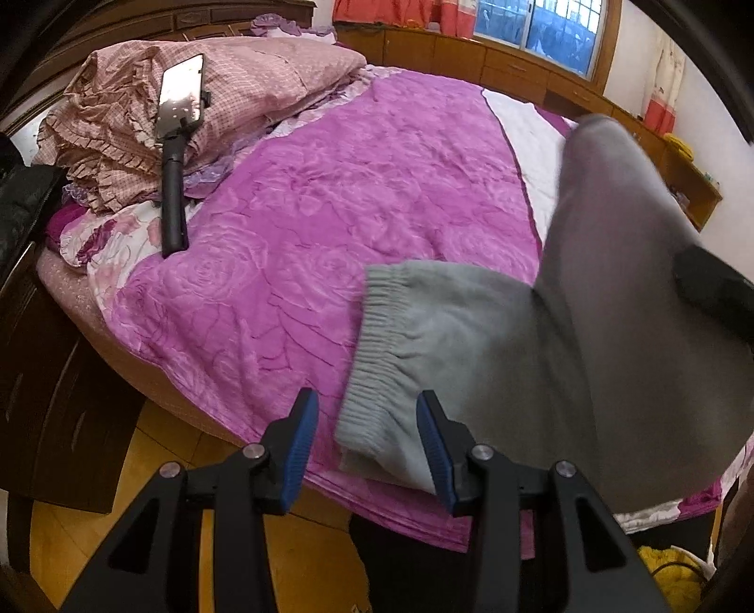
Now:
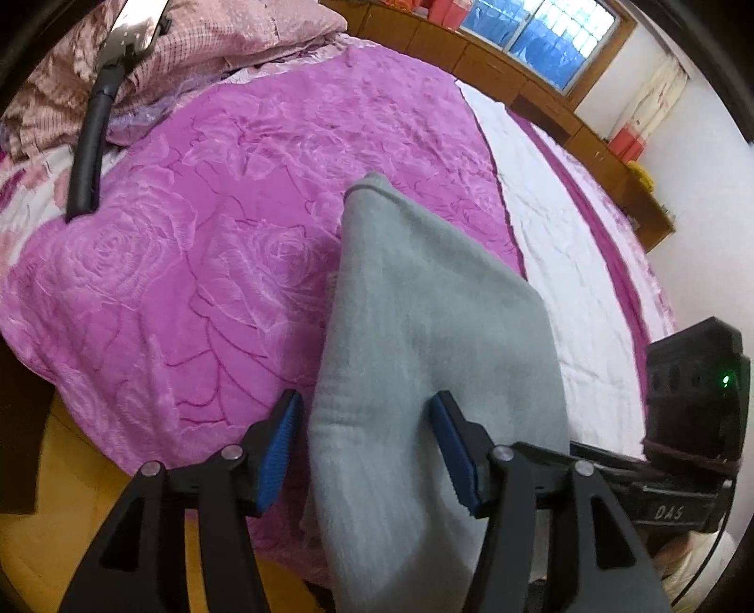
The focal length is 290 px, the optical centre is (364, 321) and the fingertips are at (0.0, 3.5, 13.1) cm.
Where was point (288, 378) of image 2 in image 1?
[334, 340]
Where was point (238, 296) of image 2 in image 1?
[299, 292]
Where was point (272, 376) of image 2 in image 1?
[322, 338]
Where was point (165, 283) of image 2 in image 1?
[249, 288]
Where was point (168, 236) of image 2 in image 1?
[248, 259]
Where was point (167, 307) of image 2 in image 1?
[251, 302]
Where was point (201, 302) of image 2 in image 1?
[274, 297]
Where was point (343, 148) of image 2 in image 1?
[375, 179]
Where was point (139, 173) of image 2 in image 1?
[219, 219]
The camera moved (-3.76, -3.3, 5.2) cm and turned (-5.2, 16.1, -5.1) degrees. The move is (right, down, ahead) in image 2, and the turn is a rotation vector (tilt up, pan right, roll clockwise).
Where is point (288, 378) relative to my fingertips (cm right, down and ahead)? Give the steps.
In image 1: (334, 340)
Lens distortion: small
Corrected for the turn = (334, 340) rotated by (5.2, -16.1, 5.1) degrees = (246, 307)
Disparity in y = 307 − 378 = -71 px
Pixels from centre = 307 − 321 = -14 px
Depth = (focal length × move down − pixels from centre × move ahead) ÷ disparity = (290 × (-3.3) − (-14) × 5.2) ÷ (-71) = (-957 − (-72.8)) ÷ (-71) = -884.2 ÷ (-71) = 12.5 cm
Right of the camera ≈ -3.4 cm
Down from the camera ≈ 2.6 cm
From the fingertips = (right, down, depth) − fingertips = (-3.4, 2.6, 12.5) − (0.0, 3.5, 13.1) = (-3.4, -0.9, -0.6) cm
Between the fingers? maybe
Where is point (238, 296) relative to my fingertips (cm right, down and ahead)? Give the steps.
In image 1: (299, 292)
Lens distortion: small
Corrected for the turn = (299, 292) rotated by (5.2, -16.1, 5.1) degrees = (208, 250)
Disparity in y = 250 − 296 = -46 px
Pixels from centre = 250 − 321 = -71 px
Depth = (focal length × move down − pixels from centre × move ahead) ÷ disparity = (290 × (-3.3) − (-71) × 5.2) ÷ (-46) = (-957 − (-369.2)) ÷ (-46) = -587.8 ÷ (-46) = 12.8 cm
Right of the camera ≈ -6.0 cm
Down from the camera ≈ -1.2 cm
From the fingertips = (right, down, depth) − fingertips = (-6.0, -1.2, 12.8) − (0.0, 3.5, 13.1) = (-6.0, -4.7, -0.3) cm
Between the fingers? no
